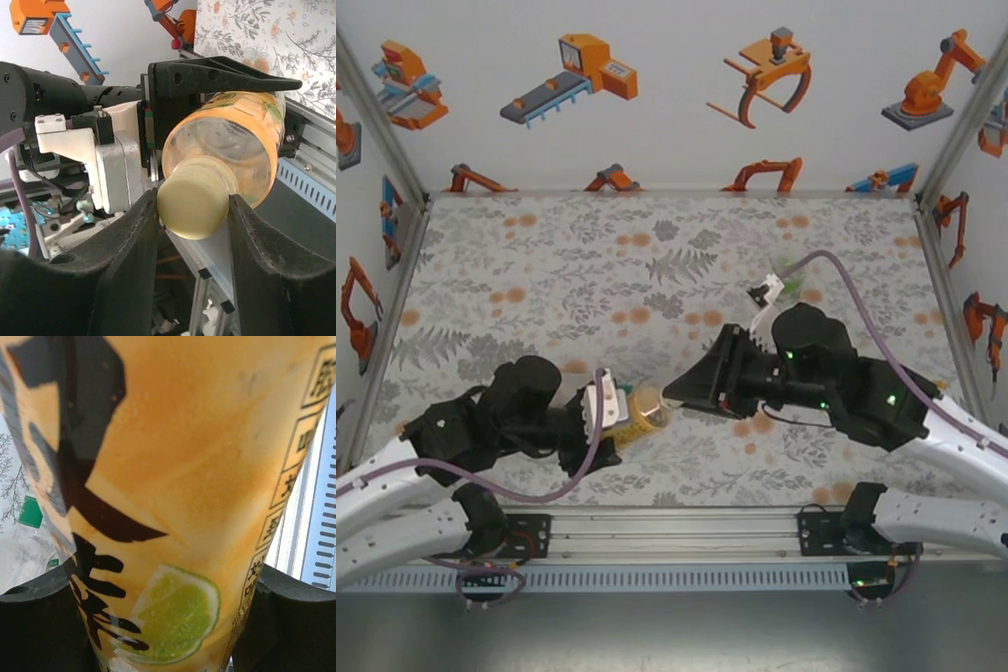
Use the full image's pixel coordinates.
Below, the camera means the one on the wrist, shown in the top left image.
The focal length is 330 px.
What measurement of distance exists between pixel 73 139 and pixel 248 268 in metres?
0.13

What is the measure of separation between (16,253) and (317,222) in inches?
19.91

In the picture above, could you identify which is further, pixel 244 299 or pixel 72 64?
pixel 72 64

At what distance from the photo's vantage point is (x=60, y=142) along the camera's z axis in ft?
0.60

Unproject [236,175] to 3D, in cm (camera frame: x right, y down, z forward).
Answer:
(3.6, 0.4, 16.9)

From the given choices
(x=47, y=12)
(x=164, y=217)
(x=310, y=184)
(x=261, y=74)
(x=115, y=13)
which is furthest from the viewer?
(x=115, y=13)

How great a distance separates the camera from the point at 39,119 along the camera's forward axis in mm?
178

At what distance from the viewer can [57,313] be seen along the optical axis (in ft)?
0.16

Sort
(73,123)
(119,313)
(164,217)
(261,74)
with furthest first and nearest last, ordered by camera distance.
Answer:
1. (261,74)
2. (73,123)
3. (164,217)
4. (119,313)

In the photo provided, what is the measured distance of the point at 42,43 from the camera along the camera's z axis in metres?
0.66

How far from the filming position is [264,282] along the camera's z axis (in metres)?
0.06

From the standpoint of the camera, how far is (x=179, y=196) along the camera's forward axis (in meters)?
0.14

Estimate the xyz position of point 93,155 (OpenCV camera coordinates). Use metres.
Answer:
(-0.042, -0.007, 0.190)

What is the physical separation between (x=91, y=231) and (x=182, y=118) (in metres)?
1.24

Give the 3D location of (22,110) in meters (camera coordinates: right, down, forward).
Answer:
(-0.098, -0.040, 0.230)

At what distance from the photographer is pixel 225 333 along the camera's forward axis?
79.7 centimetres

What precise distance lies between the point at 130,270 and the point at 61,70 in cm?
68.8

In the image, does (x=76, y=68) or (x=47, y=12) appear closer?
(x=47, y=12)

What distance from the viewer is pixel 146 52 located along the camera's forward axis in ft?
2.45

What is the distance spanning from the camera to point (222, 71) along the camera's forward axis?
0.23 meters

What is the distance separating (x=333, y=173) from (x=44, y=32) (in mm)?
578

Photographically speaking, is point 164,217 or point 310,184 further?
point 310,184

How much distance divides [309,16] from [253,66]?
0.14m
